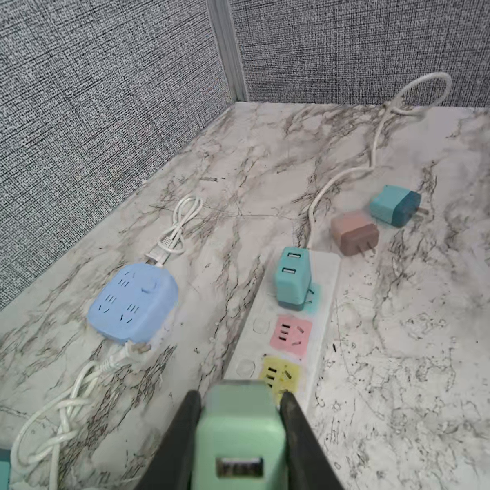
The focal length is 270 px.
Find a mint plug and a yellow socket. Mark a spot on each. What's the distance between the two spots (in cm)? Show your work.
Mint plug: at (237, 440), depth ≈ 7.0 cm
Yellow socket: at (282, 374), depth ≈ 23.3 cm
Offset across the image ≈ 6.7 cm
Depth offset = 23.3 - 7.0 = 16.3 cm
Total distance = √(offset across the image² + depth offset²) = √(6.7² + 16.3²) = 17.6 cm
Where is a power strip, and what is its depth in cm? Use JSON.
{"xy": [326, 296], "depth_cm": 27.1}
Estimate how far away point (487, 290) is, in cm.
26.6
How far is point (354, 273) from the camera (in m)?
0.312
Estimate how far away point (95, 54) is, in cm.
48.3
